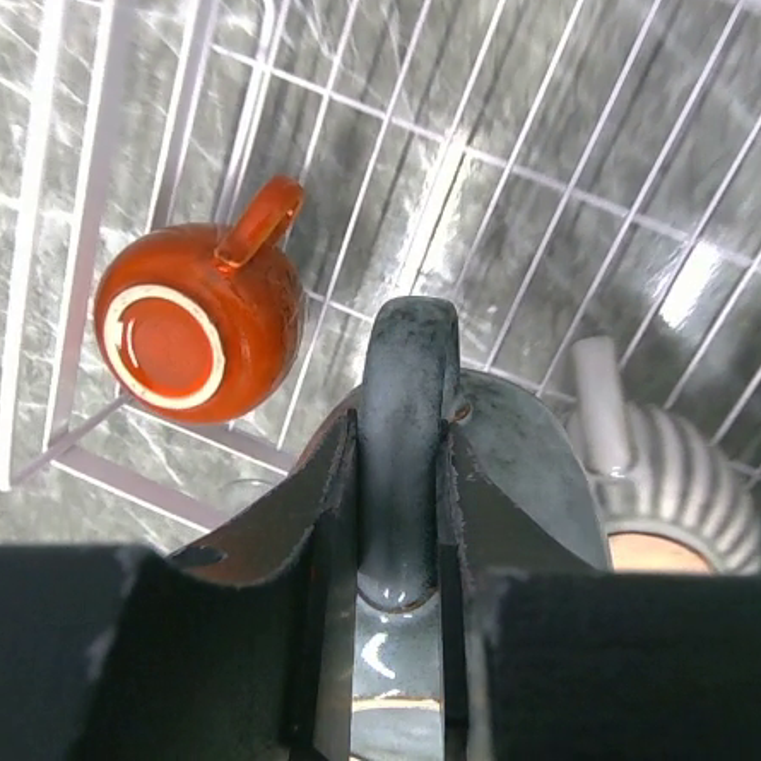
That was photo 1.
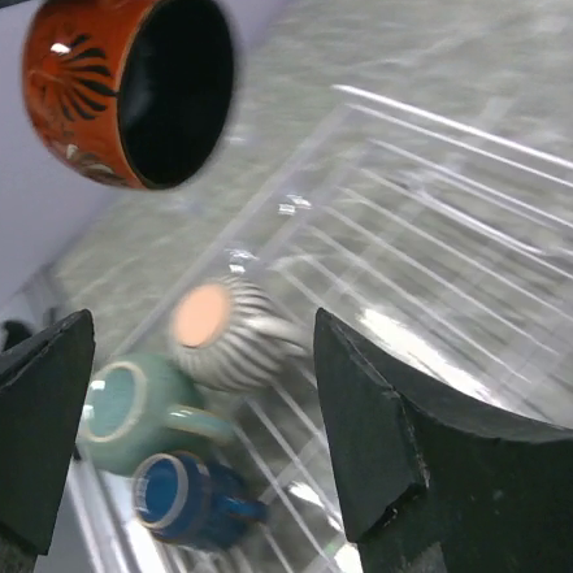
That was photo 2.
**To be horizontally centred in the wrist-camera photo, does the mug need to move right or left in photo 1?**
Right

